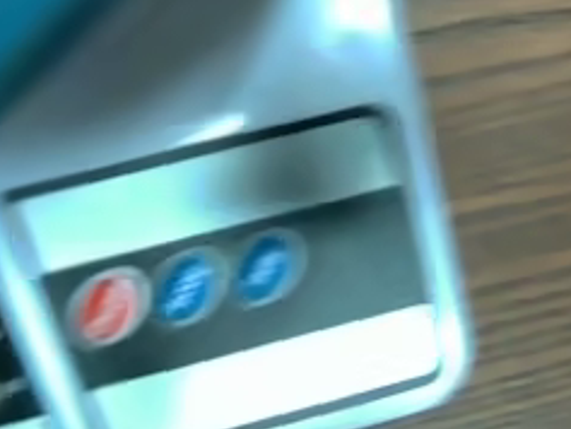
Find the depth of the spot at pixel (473, 80). Use inches. A rough figure will do.
6 inches.
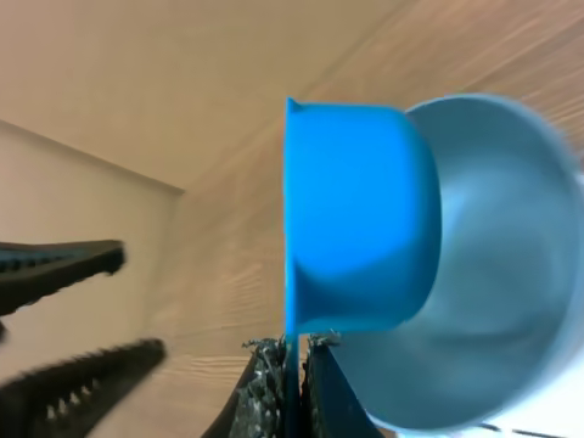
Find the depth of the spot at pixel (556, 206). Use inches. A rough figure will do.
8 inches.
